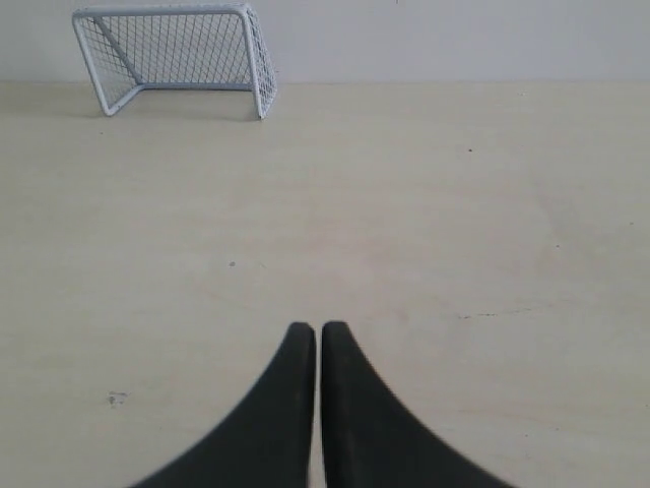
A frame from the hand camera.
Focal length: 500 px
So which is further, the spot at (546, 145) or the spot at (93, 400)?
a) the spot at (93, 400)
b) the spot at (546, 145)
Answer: b
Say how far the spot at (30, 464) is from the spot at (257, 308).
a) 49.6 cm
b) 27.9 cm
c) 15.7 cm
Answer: c
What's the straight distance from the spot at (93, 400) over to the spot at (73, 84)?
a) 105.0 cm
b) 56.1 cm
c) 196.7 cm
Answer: b
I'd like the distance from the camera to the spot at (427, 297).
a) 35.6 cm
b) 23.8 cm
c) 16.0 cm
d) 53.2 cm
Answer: a
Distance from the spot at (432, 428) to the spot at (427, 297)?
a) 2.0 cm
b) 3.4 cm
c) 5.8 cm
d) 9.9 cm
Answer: d
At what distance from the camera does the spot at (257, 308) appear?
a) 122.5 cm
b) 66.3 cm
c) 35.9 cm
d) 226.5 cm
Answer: c
